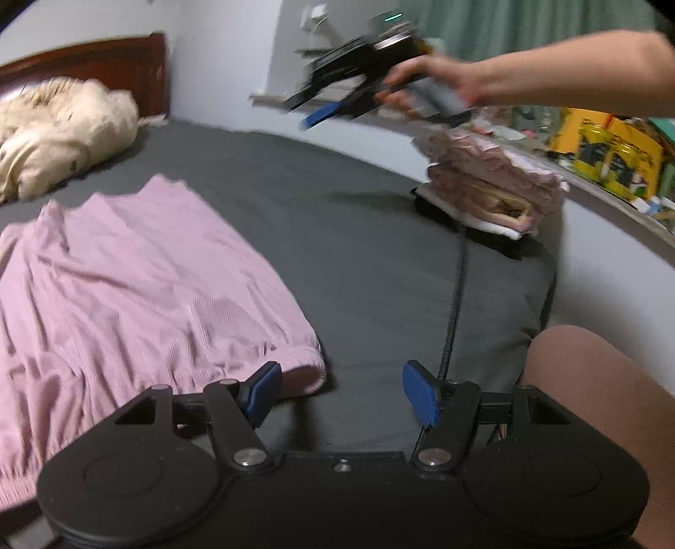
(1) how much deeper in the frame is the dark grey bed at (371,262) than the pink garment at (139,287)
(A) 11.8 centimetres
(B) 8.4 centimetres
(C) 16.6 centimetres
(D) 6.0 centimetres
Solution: (A)
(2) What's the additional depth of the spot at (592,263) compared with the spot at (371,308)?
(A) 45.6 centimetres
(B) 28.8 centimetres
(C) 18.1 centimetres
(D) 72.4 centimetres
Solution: (C)
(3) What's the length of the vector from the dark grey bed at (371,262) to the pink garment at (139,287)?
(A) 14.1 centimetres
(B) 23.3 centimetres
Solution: (B)
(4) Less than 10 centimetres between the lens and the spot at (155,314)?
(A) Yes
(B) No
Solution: (B)
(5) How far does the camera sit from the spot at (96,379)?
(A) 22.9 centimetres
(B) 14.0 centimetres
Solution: (B)
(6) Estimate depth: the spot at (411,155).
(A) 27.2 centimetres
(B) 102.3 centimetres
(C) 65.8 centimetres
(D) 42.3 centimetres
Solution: (C)
